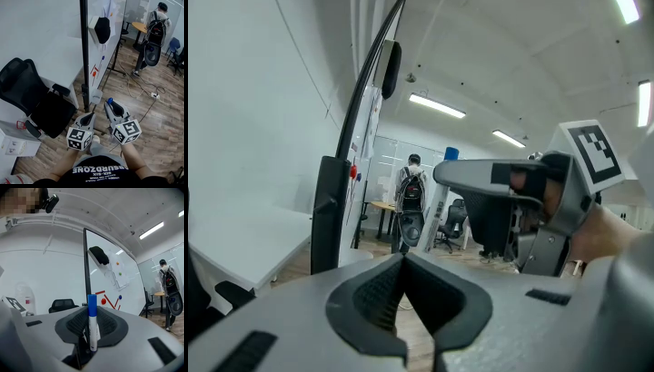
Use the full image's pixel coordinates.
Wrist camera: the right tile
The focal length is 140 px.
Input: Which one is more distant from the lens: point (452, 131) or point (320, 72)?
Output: Point (452, 131).
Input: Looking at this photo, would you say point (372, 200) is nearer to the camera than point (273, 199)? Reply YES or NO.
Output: NO.
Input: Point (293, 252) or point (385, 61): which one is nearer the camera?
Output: Point (385, 61).
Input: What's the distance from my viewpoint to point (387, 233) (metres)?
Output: 3.09 m.
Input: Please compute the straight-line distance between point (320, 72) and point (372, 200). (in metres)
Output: 2.85 m.
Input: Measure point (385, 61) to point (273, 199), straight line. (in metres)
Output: 1.65 m.
